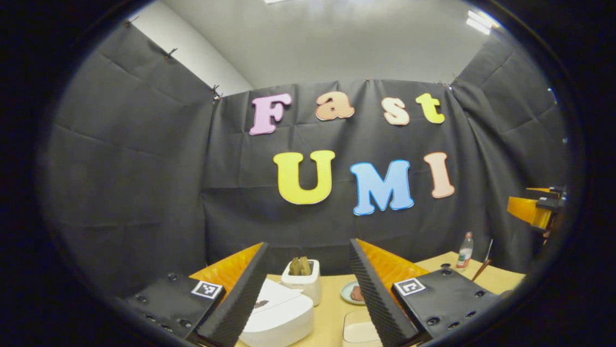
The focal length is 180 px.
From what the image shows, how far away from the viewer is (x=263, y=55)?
207.1 cm

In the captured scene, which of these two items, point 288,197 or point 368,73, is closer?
point 288,197

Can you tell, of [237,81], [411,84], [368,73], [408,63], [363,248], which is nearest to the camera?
[363,248]

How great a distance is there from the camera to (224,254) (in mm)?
901

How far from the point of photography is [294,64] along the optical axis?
2275mm

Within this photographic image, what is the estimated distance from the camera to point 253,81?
2.757m

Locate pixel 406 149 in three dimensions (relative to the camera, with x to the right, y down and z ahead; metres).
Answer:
(0.559, -0.146, 0.871)

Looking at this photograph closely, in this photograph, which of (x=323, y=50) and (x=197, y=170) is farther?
(x=323, y=50)

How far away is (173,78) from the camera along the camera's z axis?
73.0 centimetres

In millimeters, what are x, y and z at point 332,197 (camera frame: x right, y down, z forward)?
(129, 141, 903)

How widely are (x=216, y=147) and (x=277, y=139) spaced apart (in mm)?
471

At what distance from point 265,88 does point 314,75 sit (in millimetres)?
1747

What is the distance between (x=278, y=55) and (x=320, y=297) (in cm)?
304.6

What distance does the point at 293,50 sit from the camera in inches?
76.86

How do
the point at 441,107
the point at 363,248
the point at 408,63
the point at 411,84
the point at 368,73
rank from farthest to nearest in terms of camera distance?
the point at 368,73, the point at 408,63, the point at 411,84, the point at 441,107, the point at 363,248

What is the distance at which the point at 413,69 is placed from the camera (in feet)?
5.638

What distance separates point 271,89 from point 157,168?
1.007 meters

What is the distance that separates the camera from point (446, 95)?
88.2 cm

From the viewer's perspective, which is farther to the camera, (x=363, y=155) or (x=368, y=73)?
(x=368, y=73)

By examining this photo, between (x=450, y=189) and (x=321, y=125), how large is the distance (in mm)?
879

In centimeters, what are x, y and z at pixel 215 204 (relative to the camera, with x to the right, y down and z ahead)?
(-58.8, 23.1, 98.9)

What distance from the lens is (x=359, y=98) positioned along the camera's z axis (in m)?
1.006

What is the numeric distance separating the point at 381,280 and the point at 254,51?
118.71 inches
